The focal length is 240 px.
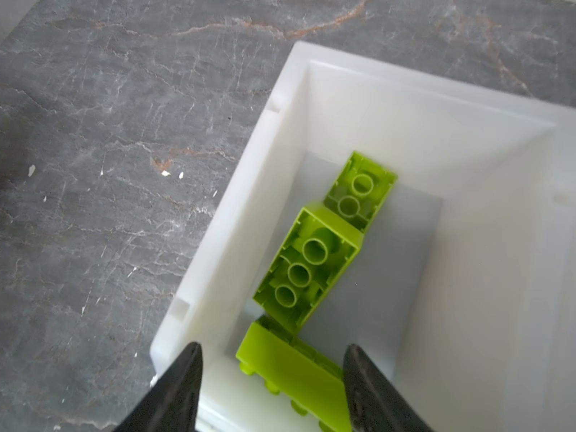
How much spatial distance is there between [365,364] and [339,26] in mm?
246

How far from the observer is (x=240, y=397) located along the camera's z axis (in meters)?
0.119

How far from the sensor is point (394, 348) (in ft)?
0.490

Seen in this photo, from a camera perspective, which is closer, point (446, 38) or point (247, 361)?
point (247, 361)

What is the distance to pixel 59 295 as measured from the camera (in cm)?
17.5

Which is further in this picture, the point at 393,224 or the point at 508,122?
the point at 393,224

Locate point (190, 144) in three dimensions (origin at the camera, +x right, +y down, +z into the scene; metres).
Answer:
(-0.082, -0.056, 0.199)

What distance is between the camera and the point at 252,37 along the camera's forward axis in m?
0.222

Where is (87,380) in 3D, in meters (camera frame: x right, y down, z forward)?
(-0.138, 0.106, 0.159)

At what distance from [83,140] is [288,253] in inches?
8.47

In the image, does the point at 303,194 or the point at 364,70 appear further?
the point at 303,194

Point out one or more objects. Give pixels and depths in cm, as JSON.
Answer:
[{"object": "smooth white plastic bin", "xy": [411, 123], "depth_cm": 12.0}, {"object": "veined grey floor", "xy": [93, 187], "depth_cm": 19.6}]

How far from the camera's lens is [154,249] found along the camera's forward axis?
0.178 meters

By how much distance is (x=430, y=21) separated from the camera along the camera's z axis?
0.693ft

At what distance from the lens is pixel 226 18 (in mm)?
231

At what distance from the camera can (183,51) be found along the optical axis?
0.225 meters

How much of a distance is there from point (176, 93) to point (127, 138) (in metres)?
0.057
